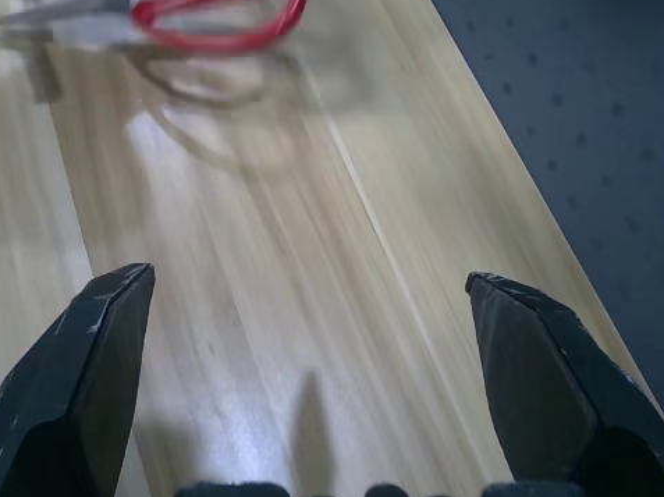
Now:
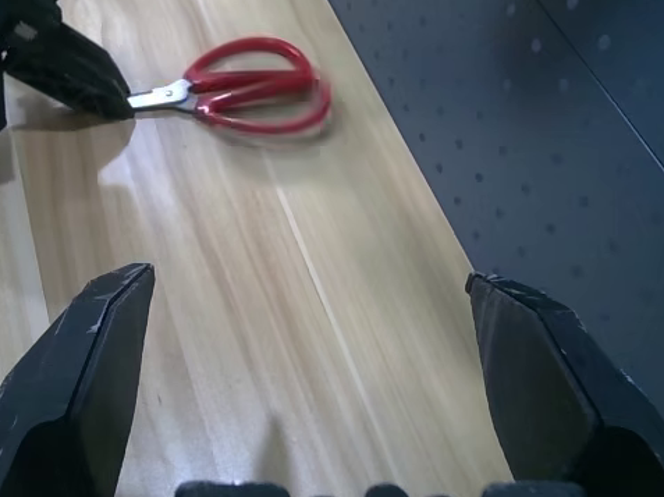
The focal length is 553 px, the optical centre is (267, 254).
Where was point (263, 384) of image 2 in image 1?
[321, 331]
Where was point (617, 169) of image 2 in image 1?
out of view
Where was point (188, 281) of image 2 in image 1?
[235, 223]
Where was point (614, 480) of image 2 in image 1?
on the gripper
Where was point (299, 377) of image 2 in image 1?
[359, 323]
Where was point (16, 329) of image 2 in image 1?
[57, 278]
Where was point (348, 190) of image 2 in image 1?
[405, 118]
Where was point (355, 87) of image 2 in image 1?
[409, 1]
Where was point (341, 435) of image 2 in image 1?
[405, 383]
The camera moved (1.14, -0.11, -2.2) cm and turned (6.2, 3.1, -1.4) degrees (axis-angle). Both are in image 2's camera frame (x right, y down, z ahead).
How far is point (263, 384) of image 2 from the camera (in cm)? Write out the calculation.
Match in image 1: (321, 331)
Lens distortion: small
Corrected for the turn = (321, 331) rotated by (-6.2, -3.1, 1.4) degrees = (289, 394)
Shift in x = 289 - 263 = 26 px
Pixels from centre = 289 - 267 = 22 px
Depth = (focal length * move right - pixels from centre * move ahead) / shift = (553 * 1.14 - 22 * (-2.2)) / 26 = (630.42 - (-48.4)) / 26 = 678.82 / 26 = 26.1 cm
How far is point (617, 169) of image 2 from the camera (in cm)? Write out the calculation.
Match in image 1: out of view, so can't triangulate
Depth by eye ~ 23.0 cm
